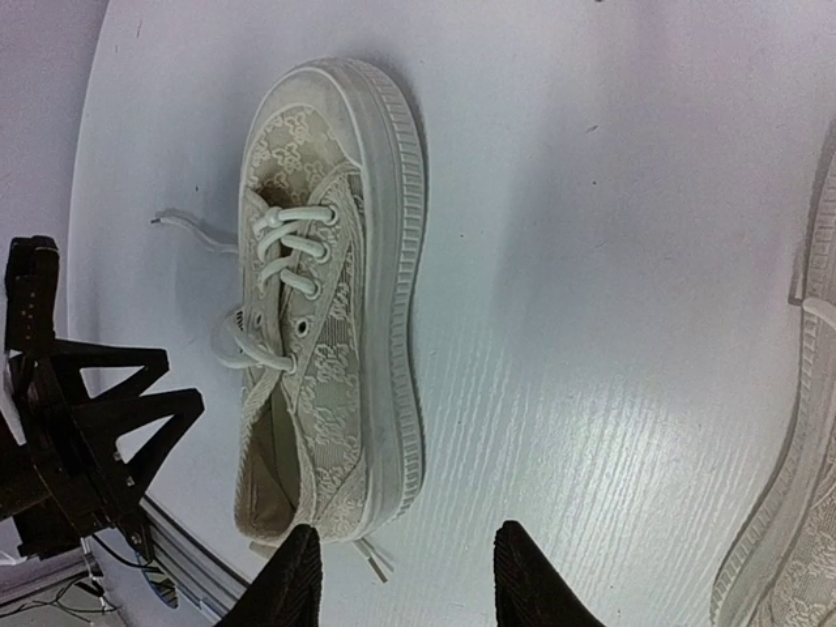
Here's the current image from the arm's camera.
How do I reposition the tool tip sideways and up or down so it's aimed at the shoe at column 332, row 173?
Adjust 3.5 centimeters left and 6.0 centimeters up.
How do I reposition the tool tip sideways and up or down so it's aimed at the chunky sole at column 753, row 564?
Adjust 13.9 centimeters right and 6.1 centimeters down.
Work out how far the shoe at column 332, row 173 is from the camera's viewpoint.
Estimated at 18.5 centimeters.
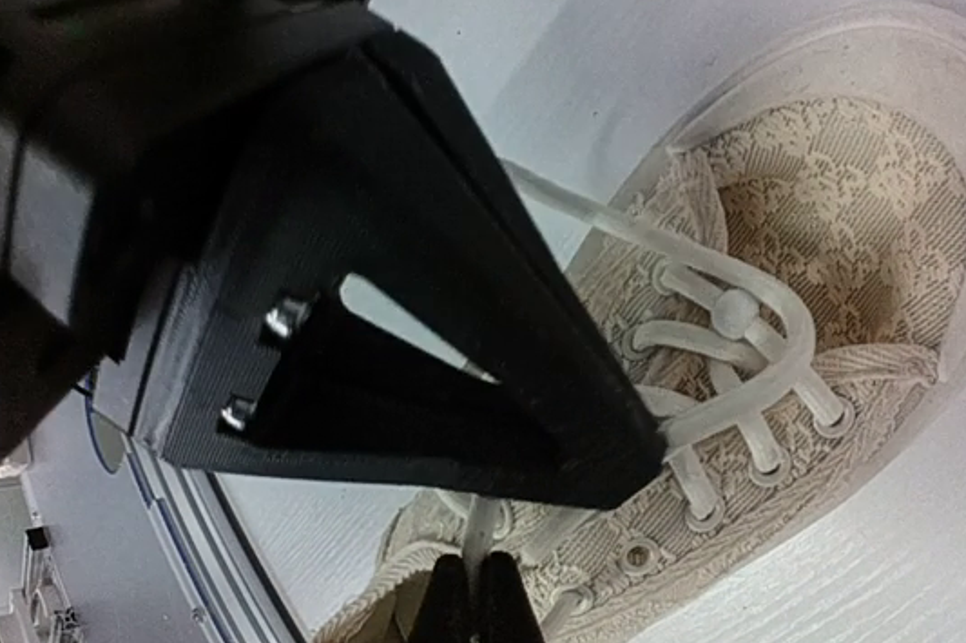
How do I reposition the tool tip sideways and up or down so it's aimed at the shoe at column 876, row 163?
Adjust 7.7 centimeters right and 5.8 centimeters up.
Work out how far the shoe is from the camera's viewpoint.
Estimated at 10.5 centimeters.
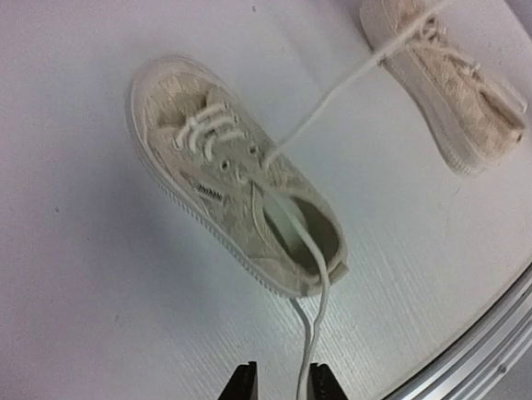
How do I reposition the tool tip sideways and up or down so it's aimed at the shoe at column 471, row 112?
Adjust 18.4 centimeters right and 6.6 centimeters up.
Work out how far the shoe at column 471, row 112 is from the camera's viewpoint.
Estimated at 26.5 centimeters.
